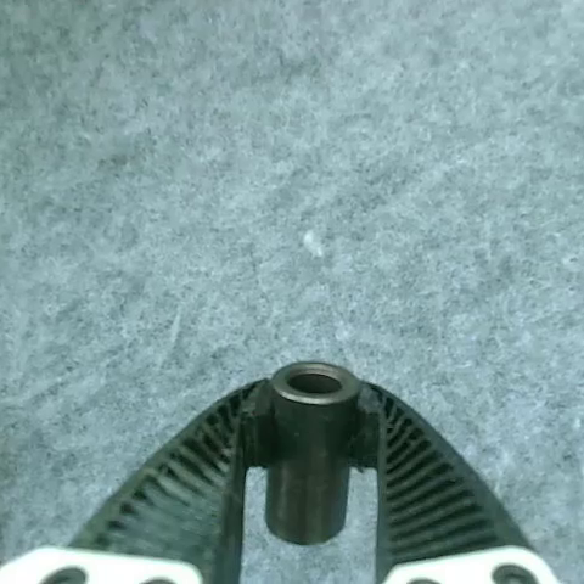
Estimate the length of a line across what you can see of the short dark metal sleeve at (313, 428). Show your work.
True size ≈ 3.8 cm
Endpoints: (310, 543), (316, 363)
Size in the image = sqrt((316 - 310)^2 + (543 - 363)^2) = 180 px
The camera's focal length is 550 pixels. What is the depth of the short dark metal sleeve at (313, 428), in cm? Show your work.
Distance = focal length * true size / size in the image = 550 * 3.8 / 180 = 11.6 cm
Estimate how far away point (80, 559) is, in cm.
7.2
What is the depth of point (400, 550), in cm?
7.9
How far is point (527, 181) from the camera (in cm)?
16.5
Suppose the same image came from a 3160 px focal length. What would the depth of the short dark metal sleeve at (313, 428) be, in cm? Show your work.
Distance = focal length * true size / size in the image = 3160 * 3.8 / 180 = 66.7 cm
